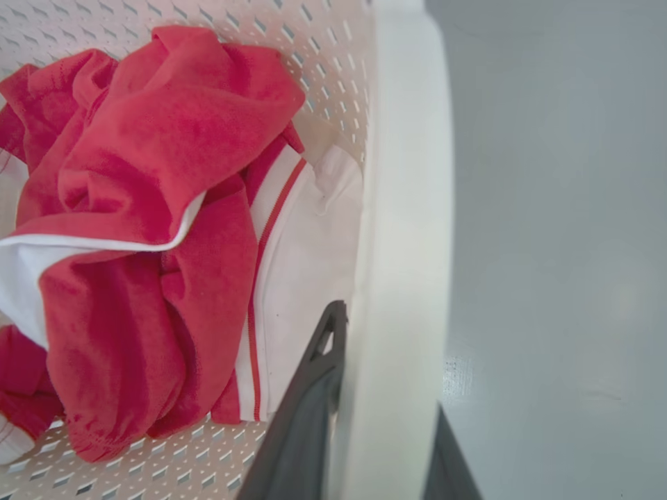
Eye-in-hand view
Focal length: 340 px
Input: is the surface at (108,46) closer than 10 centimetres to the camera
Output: No.
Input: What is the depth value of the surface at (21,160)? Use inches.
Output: 8.8 inches.
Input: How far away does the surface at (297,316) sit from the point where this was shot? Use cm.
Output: 15.2 centimetres.
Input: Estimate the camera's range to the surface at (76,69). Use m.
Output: 0.171 metres.
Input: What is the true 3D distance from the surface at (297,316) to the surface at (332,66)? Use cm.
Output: 10.3 centimetres.
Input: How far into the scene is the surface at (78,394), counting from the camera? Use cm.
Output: 14.4 centimetres.
